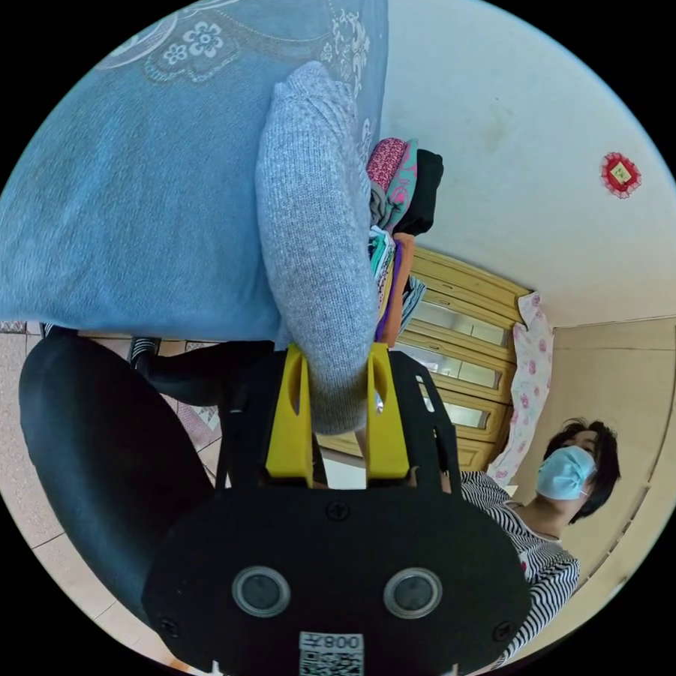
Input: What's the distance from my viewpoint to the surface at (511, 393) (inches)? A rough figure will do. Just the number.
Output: 60
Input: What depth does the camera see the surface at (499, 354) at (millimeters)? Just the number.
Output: 1662
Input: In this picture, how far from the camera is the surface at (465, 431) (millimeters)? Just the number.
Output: 1648
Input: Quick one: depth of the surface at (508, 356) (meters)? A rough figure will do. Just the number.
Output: 1.64
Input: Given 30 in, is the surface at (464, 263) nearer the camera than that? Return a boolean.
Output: False
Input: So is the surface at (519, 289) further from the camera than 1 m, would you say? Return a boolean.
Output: True
